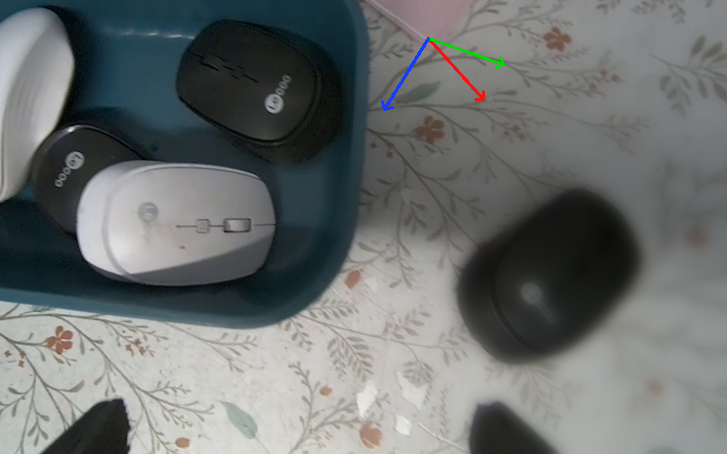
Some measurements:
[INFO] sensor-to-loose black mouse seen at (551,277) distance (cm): 21.7
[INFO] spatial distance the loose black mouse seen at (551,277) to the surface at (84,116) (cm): 27.8
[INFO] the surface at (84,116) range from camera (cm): 22.4
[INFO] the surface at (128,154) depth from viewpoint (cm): 20.4
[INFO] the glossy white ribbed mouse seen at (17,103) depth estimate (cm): 18.4
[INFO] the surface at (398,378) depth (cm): 23.9
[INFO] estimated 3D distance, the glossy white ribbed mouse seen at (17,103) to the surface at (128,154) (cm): 6.1
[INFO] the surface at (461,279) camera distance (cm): 23.2
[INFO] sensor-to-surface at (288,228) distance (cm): 23.4
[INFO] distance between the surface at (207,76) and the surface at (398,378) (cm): 19.1
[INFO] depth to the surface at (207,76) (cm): 21.1
